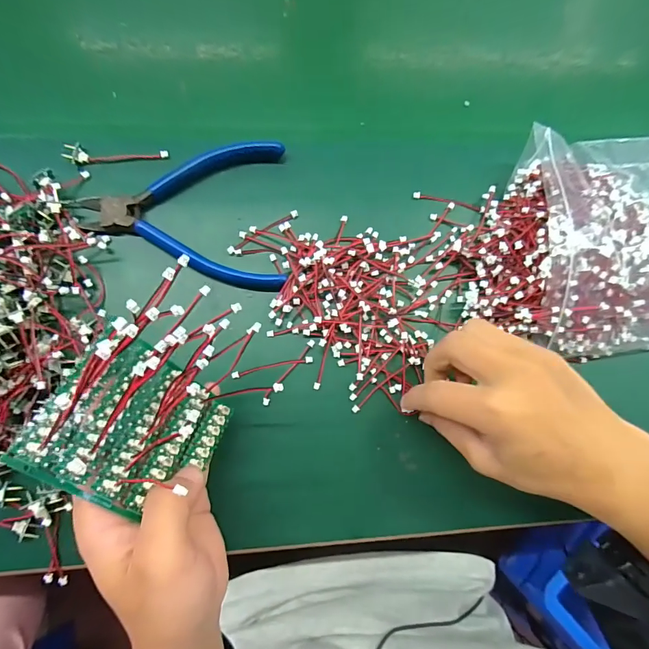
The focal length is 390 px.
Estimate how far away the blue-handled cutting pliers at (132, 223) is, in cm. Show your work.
Opposite edges: (71, 203), (285, 280)
Physical size across the line of sight: about 16.0 cm
Size in the image = sqrt((285 - 71)^2 + (280 - 203)^2) = 227 px
Distance = focal length * physical size / size in the image = 390 * 16.0 / 227 = 27.5 cm
